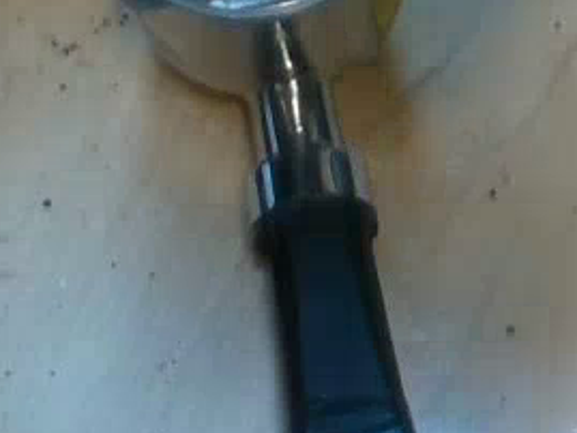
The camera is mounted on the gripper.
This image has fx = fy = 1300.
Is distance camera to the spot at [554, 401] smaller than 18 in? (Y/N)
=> Y
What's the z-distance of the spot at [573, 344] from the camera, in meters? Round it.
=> About 0.27 m from the camera.
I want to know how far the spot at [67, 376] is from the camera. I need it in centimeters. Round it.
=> 27 cm from the camera.
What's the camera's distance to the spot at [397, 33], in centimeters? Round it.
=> Estimated at 30 cm.
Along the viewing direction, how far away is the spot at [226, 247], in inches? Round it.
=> The spot at [226, 247] sits about 11 in away.
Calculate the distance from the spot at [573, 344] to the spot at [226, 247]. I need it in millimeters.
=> They're about 77 mm apart.
